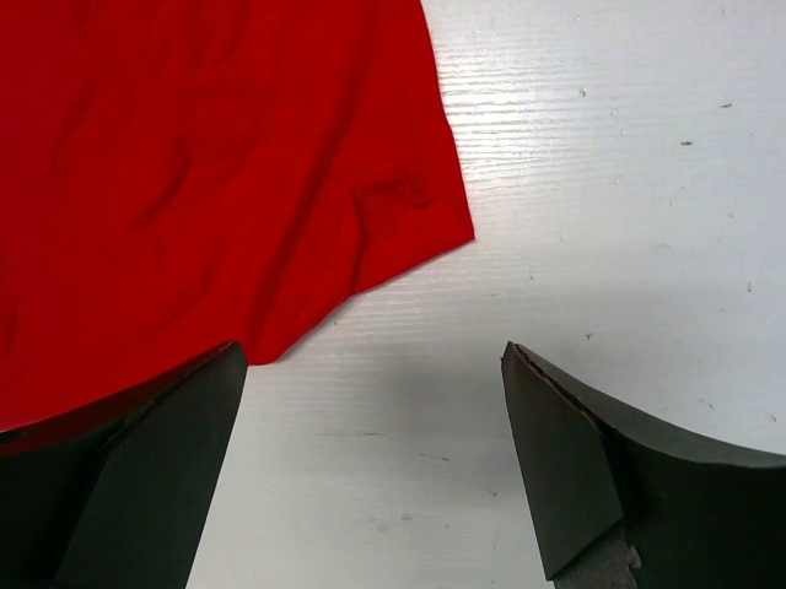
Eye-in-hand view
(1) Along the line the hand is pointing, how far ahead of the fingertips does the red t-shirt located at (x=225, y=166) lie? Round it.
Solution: 13cm from the fingertips.
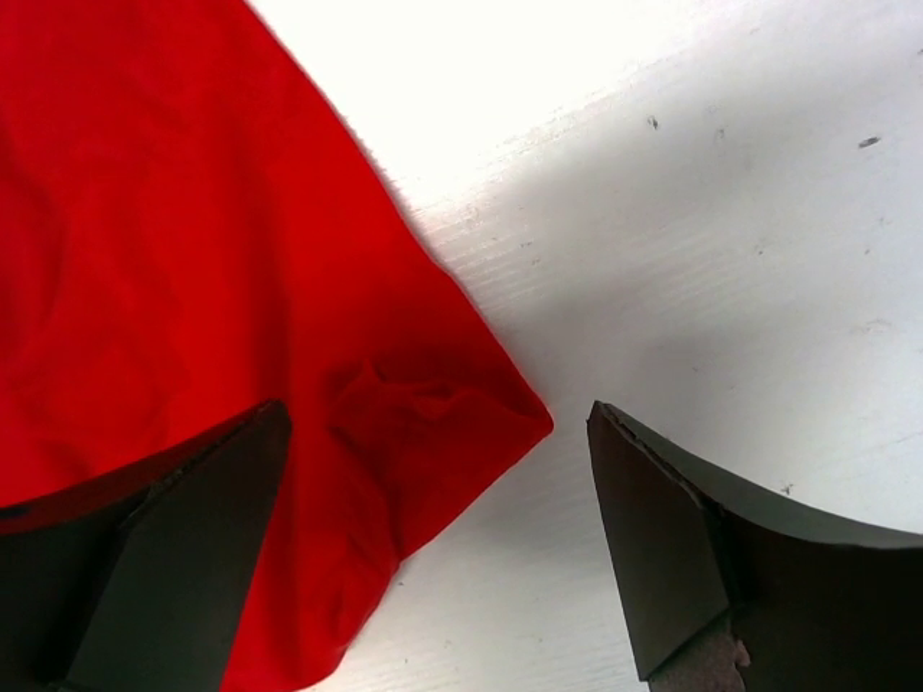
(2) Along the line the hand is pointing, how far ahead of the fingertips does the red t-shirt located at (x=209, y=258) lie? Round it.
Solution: 4cm from the fingertips.
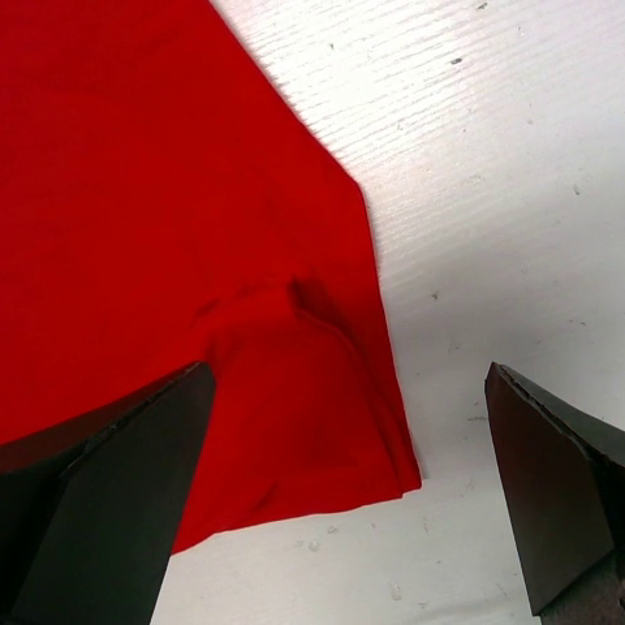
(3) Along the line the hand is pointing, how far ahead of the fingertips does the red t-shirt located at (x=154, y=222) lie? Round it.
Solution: 10cm from the fingertips.
